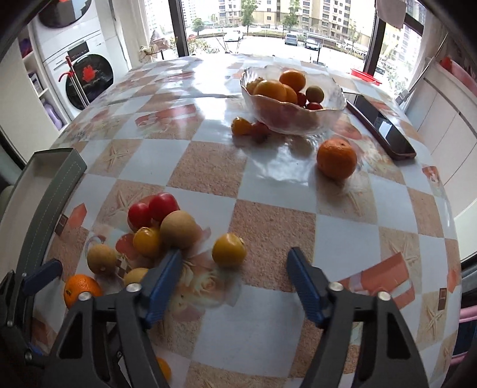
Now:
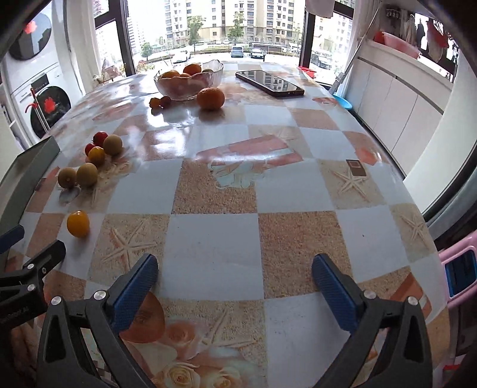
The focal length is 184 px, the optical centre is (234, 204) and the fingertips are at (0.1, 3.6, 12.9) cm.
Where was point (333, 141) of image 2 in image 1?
[438, 259]
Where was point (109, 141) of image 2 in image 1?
[174, 228]
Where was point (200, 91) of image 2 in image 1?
[324, 142]
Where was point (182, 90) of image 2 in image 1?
[286, 121]
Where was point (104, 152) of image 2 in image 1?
[164, 241]
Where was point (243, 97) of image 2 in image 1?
[362, 152]
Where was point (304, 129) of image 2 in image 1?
[422, 238]
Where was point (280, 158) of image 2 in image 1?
[401, 298]
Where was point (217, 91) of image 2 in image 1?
[350, 153]
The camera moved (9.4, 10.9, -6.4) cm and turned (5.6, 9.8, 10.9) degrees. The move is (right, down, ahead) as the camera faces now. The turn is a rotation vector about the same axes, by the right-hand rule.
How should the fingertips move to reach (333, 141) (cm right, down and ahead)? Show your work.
Same point in image 1: (438, 259)
Lens distortion: too large to triangulate
Estimated depth ≈ 19.4 cm
Right of the camera ≈ 12.3 cm
Down from the camera ≈ -7.8 cm
Offset = (right, down, depth) − fingertips = (12.3, -7.8, 19.4) − (0.1, 3.6, 12.9) = (12.2, -11.4, 6.5) cm
Would the fingertips close on that exact spot? no
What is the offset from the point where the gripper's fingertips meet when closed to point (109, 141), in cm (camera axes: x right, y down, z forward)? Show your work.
Same point in image 1: (174, 228)
Lens distortion: too large to triangulate
Estimated depth ≈ 16.9 cm
Right of the camera ≈ -14.6 cm
Down from the camera ≈ -7.3 cm
Offset = (right, down, depth) − fingertips = (-14.6, -7.3, 16.9) − (0.1, 3.6, 12.9) = (-14.7, -10.9, 4.0) cm
Would the fingertips close on that exact spot? no
